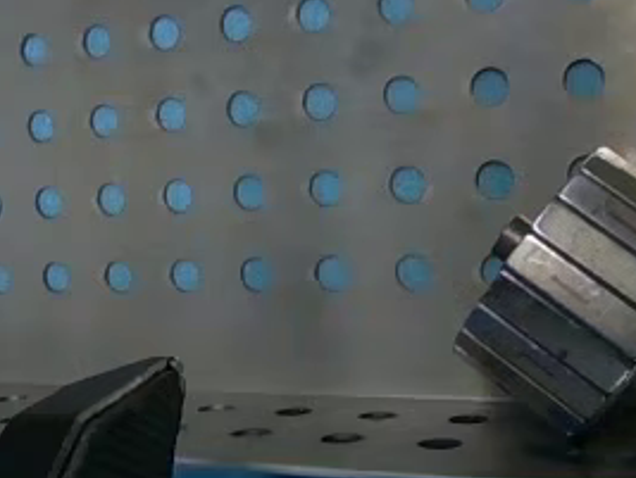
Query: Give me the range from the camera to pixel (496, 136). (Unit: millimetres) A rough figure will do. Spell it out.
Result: one hundred eighty millimetres
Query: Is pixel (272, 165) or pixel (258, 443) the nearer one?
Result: pixel (258, 443)
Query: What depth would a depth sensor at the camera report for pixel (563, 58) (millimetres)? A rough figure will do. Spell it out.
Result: one hundred seventy-three millimetres
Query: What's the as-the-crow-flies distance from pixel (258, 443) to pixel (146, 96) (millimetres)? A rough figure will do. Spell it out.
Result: eighty-three millimetres
